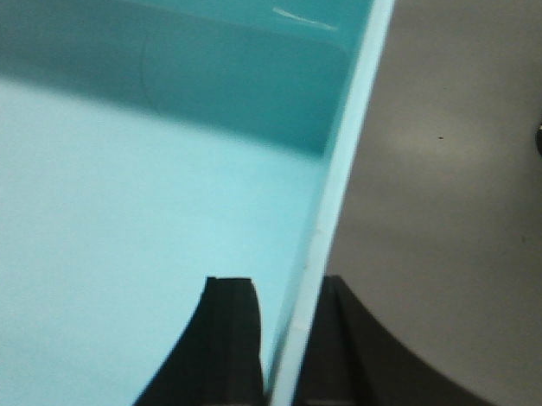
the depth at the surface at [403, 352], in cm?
The camera is 8.0 cm from the surface at [403, 352].
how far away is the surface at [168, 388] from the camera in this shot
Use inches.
I'd say 2.9 in.
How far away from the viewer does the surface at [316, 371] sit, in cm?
The depth is 8.2 cm.
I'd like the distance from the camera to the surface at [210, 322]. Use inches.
Around 3.6 in.
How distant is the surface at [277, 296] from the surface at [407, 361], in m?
The distance is about 0.121 m.
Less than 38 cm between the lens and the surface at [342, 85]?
yes
